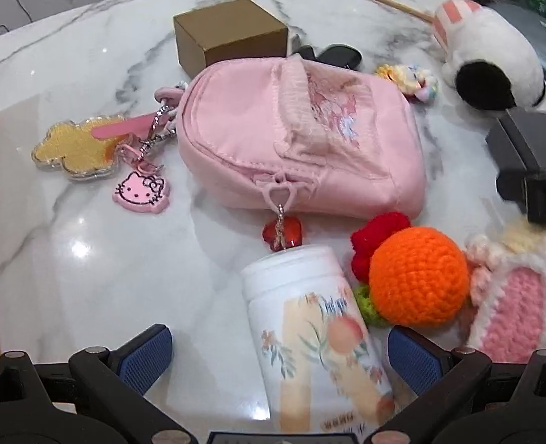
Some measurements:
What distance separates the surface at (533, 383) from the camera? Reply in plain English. The depth of the surface at (533, 383) is 6.6 centimetres.
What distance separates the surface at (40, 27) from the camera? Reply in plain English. The depth of the surface at (40, 27) is 32.0 centimetres.
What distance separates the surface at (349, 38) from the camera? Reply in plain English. The depth of the surface at (349, 38) is 29.5 centimetres.
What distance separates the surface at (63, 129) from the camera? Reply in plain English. The depth of the surface at (63, 129) is 21.2 centimetres.
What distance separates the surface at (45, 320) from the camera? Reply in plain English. The depth of the surface at (45, 320) is 15.5 centimetres.
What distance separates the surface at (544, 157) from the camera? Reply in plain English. The depth of the surface at (544, 157) is 18.1 centimetres.
